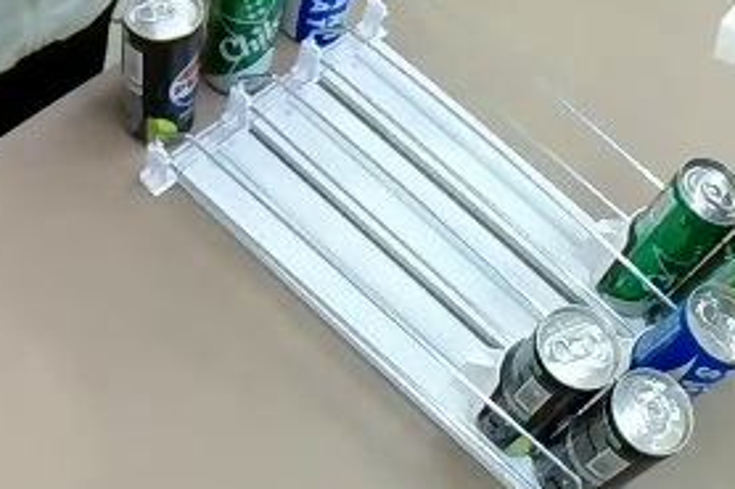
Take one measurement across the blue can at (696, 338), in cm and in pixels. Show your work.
Actual size ≈ 4.9 cm
Opposite edges: (672, 311), (728, 375)
Size in the image = √((728 - 672)² + (375 - 311)²) = 85 px
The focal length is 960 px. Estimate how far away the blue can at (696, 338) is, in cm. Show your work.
Depth = focal length × actual size / size in the image = 960 × 4.9 / 85 = 55.3 cm
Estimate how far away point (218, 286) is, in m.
0.625
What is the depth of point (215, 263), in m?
0.632
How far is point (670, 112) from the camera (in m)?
0.809
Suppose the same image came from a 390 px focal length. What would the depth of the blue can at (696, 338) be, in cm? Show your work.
Depth = focal length × actual size / size in the image = 390 × 4.9 / 85 = 22.5 cm
